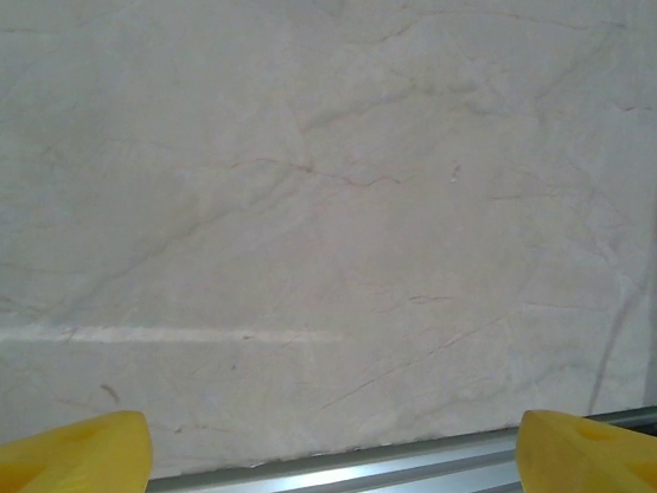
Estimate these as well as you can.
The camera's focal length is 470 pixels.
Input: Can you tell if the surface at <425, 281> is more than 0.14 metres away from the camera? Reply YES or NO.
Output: YES
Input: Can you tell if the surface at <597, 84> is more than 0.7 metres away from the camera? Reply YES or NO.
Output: NO
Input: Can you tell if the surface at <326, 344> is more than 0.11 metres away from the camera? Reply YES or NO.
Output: YES
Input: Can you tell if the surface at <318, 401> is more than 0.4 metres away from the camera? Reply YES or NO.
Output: NO
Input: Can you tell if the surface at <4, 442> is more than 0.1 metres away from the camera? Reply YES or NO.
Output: YES
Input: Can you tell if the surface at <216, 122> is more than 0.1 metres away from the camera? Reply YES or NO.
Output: YES
